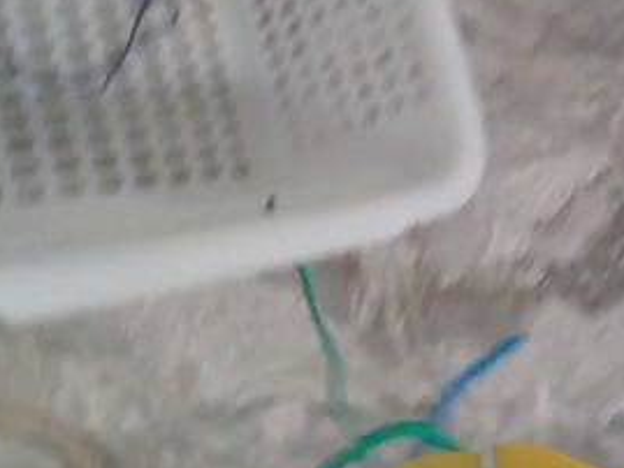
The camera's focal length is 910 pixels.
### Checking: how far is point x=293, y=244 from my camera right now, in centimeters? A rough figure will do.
approx. 31 centimeters

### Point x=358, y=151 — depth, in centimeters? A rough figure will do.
approx. 40 centimeters

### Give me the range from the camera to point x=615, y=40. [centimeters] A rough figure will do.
approx. 64 centimeters

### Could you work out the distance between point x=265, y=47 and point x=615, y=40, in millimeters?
approx. 329 millimeters

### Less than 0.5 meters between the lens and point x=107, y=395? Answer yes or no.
yes

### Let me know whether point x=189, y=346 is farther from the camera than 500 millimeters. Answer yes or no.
no

